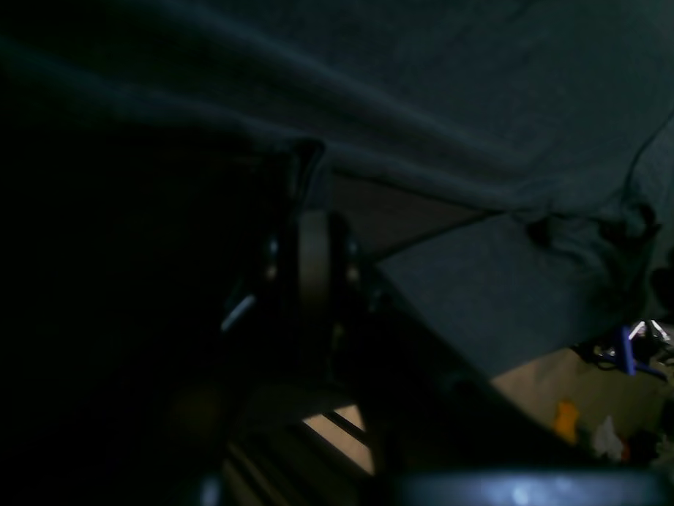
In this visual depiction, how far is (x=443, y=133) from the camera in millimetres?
179

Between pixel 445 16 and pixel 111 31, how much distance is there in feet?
0.45

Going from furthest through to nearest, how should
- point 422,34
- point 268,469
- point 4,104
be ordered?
1. point 268,469
2. point 422,34
3. point 4,104

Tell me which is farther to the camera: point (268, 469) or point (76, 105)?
point (268, 469)

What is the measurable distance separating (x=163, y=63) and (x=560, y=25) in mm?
232

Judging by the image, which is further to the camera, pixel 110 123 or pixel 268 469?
pixel 268 469

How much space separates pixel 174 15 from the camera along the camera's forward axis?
100mm

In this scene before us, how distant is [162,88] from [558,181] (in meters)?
0.24

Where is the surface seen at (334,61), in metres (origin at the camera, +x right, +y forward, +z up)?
(-0.001, 0.137, 0.066)

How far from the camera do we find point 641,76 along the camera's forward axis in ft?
1.05

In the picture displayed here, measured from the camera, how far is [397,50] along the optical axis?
0.520ft

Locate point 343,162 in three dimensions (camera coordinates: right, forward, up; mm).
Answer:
(2, 147, 33)

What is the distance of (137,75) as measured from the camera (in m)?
0.10

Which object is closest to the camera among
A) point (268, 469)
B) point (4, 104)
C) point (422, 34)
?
point (4, 104)

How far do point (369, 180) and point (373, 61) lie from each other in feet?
0.14

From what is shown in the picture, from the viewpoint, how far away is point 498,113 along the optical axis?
212 mm

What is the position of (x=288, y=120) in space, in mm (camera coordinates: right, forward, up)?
(-16, 129, 43)

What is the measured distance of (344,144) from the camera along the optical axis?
14.6cm

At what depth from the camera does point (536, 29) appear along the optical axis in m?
0.22

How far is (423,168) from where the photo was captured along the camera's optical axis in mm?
176

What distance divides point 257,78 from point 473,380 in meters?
0.10

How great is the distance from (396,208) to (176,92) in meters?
0.10

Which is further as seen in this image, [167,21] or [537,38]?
[537,38]
